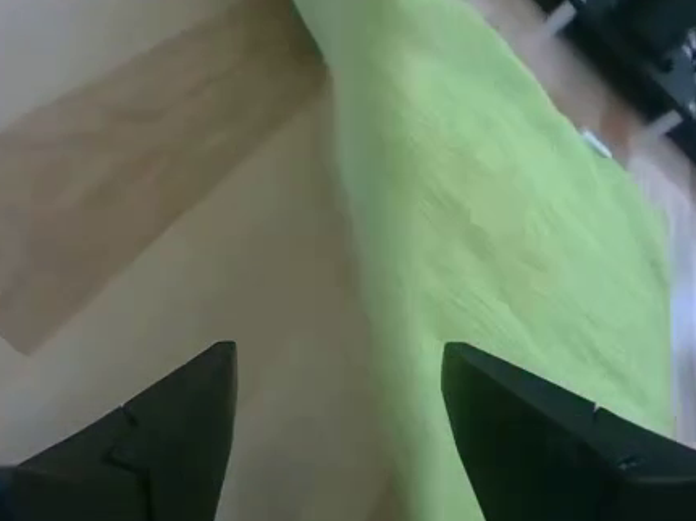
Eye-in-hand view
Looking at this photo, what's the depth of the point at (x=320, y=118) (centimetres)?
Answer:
19.4 centimetres.
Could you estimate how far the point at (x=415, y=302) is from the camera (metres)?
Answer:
0.172 metres.
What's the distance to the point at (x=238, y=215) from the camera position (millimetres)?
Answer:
150 millimetres.
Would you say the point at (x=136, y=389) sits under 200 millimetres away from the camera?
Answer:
Yes.
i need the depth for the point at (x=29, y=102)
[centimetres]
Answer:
12.8 centimetres.
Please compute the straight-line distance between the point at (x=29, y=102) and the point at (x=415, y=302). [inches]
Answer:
5.0 inches.
